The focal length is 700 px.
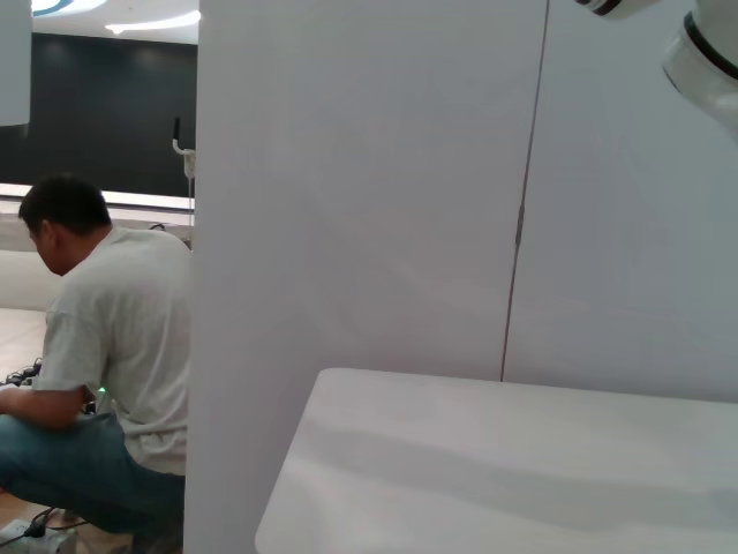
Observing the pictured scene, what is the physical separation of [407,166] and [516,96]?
13.9 centimetres

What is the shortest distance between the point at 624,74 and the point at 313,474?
1.726ft

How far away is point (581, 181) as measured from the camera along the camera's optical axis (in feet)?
2.518

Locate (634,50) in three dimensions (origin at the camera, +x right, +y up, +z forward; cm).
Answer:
(27.0, 24.1, 73.9)

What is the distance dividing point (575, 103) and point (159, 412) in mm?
984

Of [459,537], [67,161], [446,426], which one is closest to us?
[459,537]

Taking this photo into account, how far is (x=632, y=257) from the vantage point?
775 mm

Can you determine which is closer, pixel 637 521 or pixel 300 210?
pixel 637 521

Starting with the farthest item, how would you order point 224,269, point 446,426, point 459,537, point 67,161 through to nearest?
point 67,161 → point 224,269 → point 446,426 → point 459,537

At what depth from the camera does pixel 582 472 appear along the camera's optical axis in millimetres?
555

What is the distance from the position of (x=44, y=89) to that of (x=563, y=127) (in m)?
4.447

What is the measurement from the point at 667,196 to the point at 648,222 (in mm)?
32

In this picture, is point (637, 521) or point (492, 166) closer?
point (637, 521)

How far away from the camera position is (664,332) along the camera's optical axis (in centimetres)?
78.5

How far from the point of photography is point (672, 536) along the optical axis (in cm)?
46.7

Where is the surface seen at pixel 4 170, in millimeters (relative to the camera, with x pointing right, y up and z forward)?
(-2394, 703, 4528)

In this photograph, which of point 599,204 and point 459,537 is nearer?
point 459,537

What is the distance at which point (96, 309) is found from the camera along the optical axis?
4.467 ft

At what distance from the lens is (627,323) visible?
0.788m

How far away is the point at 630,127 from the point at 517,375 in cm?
30.1

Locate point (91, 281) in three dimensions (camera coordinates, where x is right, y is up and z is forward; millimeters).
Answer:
(-554, -3, 1367)

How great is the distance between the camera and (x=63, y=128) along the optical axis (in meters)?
4.433

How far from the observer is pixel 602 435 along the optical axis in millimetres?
641
